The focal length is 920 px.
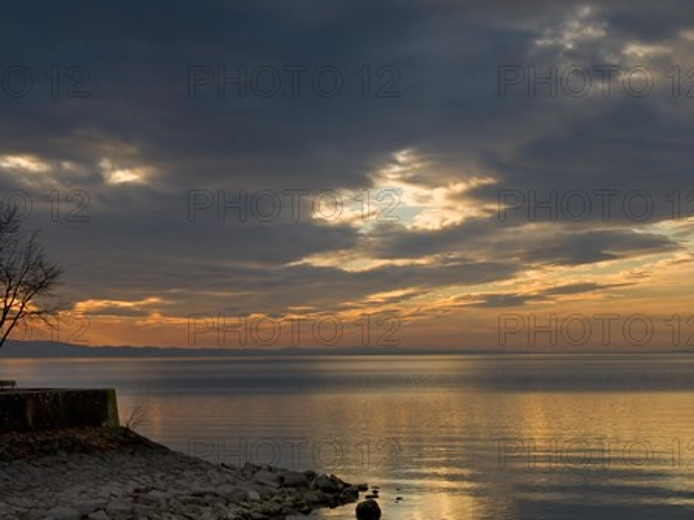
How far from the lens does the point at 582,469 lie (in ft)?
187

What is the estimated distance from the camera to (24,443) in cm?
3507

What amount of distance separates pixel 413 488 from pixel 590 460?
19704mm

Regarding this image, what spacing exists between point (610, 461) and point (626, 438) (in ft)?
56.2

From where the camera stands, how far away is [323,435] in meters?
78.2

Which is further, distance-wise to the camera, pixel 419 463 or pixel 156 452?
pixel 419 463

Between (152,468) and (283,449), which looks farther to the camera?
(283,449)

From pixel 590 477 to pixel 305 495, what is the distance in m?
21.0

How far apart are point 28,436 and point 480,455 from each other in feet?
116

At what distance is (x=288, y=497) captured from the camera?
3938 centimetres

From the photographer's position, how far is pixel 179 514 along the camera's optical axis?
109ft

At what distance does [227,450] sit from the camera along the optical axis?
6564 cm

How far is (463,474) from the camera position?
5317 centimetres

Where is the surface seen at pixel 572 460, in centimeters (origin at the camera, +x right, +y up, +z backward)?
(1497, -1333, -6156)

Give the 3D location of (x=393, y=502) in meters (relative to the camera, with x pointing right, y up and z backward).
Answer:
(2.14, -11.14, -42.52)

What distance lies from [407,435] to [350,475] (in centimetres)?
2577

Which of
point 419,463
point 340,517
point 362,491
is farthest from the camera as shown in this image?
point 419,463

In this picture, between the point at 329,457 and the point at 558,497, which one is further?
the point at 329,457

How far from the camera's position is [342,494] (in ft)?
137

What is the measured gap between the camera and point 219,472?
136ft

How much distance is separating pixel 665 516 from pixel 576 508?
3.96m

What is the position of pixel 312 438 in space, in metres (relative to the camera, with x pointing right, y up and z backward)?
(-2.79, -14.55, -75.20)

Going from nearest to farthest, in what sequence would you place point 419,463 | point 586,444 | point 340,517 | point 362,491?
1. point 340,517
2. point 362,491
3. point 419,463
4. point 586,444
